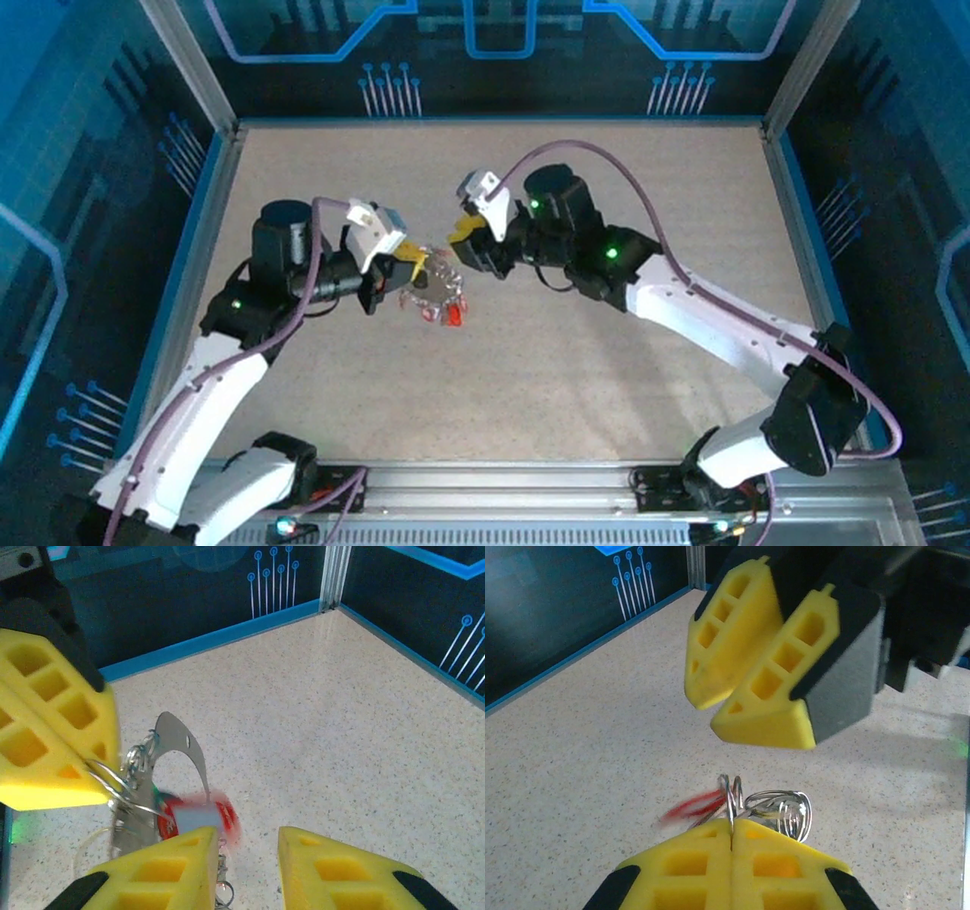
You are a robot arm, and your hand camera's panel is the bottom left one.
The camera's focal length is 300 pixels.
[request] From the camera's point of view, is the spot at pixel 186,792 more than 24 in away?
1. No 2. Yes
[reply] 1. No
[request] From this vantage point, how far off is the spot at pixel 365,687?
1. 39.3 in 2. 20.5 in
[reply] 2. 20.5 in
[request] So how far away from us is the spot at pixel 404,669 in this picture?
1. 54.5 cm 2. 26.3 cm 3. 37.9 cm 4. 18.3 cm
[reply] 1. 54.5 cm
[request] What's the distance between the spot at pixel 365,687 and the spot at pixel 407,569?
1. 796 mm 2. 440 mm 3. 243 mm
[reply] 3. 243 mm
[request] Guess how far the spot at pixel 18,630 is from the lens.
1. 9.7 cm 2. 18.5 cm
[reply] 1. 9.7 cm
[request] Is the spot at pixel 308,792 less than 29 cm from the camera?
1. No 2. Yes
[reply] 1. No
